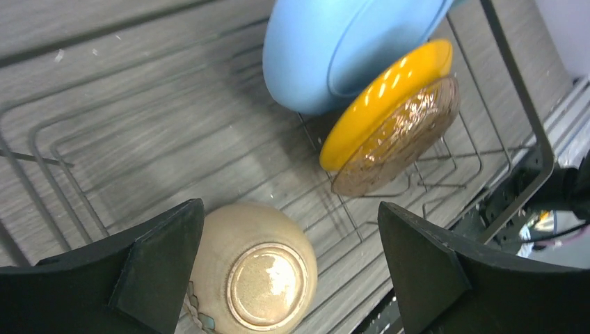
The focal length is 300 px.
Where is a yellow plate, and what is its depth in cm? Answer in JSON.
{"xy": [424, 65], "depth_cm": 21.8}
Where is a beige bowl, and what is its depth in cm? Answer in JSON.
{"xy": [254, 269], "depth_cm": 20.3}
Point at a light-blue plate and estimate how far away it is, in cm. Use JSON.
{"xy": [335, 40], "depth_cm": 19.3}
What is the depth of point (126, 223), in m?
0.248
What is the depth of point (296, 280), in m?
0.216
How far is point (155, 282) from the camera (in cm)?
9.7
